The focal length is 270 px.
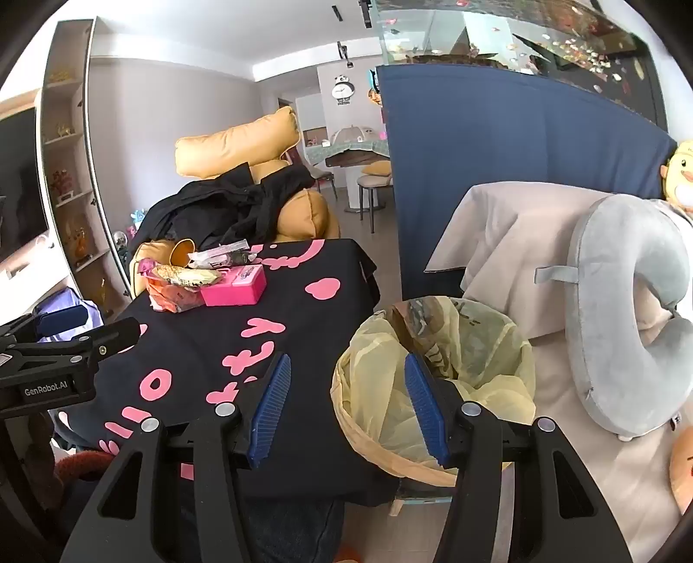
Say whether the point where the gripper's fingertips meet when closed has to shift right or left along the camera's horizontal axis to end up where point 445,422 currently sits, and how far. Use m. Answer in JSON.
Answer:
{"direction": "right", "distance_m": 0.030}

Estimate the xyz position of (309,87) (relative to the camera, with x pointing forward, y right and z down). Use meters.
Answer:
(3.976, -0.720, -3.875)

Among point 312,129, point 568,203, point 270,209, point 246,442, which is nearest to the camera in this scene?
point 246,442

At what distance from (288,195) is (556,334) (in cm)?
75.9

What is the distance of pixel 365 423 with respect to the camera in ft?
0.66

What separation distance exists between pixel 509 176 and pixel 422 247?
262 mm

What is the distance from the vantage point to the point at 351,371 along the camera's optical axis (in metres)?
0.26

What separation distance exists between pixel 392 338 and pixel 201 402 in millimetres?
241

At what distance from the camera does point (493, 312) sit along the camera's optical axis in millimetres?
335

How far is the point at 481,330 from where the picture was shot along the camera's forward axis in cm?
35.7

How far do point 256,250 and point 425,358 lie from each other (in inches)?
20.63

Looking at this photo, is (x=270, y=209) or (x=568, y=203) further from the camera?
(x=270, y=209)

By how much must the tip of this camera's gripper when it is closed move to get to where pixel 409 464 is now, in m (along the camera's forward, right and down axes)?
(0.031, 0.044, 0.088)

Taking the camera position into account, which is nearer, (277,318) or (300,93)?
(277,318)

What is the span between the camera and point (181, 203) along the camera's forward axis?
0.73m

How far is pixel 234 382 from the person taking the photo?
11.72 inches

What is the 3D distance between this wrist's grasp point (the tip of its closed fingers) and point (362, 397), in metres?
0.12

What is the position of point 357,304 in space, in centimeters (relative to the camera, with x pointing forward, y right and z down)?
(43.2, 1.8, 2.1)

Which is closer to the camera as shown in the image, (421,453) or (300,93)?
(421,453)

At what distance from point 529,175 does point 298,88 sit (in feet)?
17.17

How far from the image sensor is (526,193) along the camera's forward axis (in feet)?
1.04

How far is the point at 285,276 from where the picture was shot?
0.54 metres

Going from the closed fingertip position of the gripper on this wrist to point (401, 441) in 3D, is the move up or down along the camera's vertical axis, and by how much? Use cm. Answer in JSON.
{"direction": "down", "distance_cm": 8.5}

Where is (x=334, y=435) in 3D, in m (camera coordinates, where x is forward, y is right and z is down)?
(0.233, -0.012, 0.139)

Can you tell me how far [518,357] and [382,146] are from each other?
7.987 feet

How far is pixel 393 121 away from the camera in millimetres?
455

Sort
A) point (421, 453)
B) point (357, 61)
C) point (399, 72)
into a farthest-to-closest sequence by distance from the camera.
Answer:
point (357, 61) > point (399, 72) > point (421, 453)
